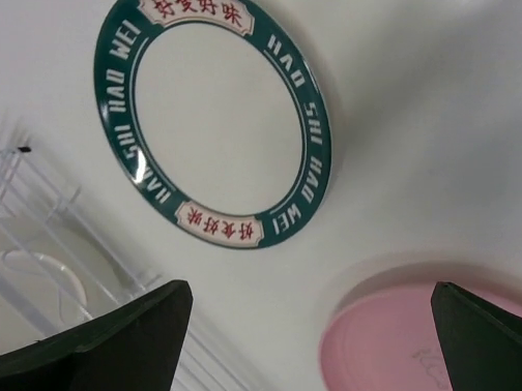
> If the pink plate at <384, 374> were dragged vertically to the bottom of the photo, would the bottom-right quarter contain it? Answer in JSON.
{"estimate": "yes"}
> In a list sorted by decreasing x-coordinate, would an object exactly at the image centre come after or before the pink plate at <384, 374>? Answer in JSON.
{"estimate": "after"}
